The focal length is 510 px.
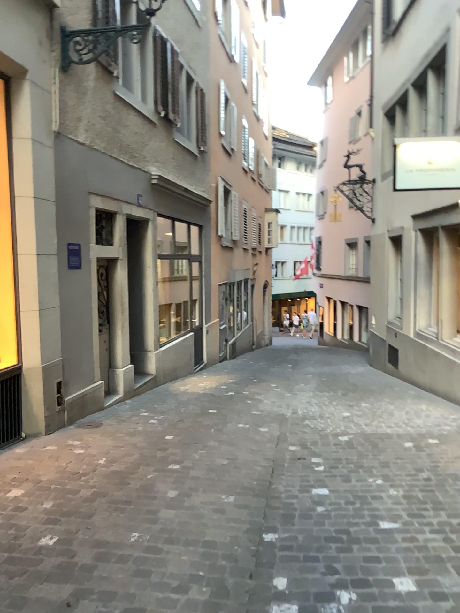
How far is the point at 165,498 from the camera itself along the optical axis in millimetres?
3342

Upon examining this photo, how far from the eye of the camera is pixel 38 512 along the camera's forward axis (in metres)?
3.08

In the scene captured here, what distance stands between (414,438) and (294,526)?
2.23 meters

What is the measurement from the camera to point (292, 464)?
411 cm

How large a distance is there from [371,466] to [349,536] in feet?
4.01

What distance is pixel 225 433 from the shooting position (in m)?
4.98

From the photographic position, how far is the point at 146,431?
495 centimetres

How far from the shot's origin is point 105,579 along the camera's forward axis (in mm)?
2385

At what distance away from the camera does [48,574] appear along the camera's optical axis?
7.92 feet

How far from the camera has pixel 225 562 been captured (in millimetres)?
2572

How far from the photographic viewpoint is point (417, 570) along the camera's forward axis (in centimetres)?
250

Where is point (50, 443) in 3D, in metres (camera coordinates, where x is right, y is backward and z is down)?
(-1.58, -4.50, 1.27)

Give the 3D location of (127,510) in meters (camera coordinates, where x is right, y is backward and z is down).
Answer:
(-0.63, -3.14, 1.30)

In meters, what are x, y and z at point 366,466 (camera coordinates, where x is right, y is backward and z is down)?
(1.09, -4.00, 1.32)
